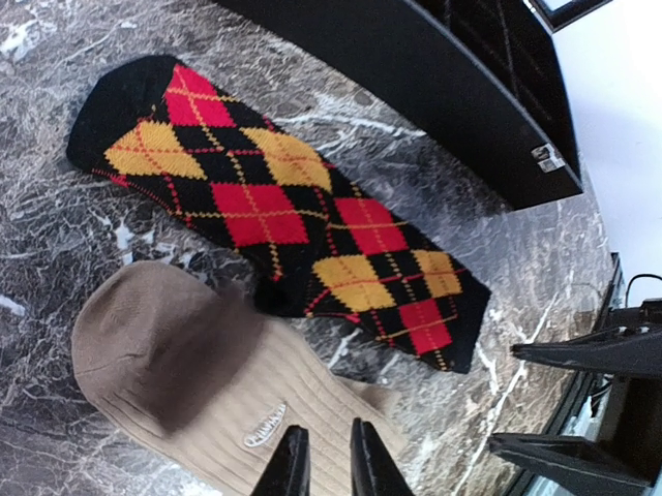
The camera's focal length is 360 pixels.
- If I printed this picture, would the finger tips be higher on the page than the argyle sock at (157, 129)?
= no
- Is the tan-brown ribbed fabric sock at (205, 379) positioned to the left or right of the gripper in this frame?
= left
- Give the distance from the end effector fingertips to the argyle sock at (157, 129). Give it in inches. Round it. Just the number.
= 6
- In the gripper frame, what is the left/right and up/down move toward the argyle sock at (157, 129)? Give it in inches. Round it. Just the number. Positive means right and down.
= [-3, -3]
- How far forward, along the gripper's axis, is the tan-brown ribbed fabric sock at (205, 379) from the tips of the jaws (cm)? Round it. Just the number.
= 4
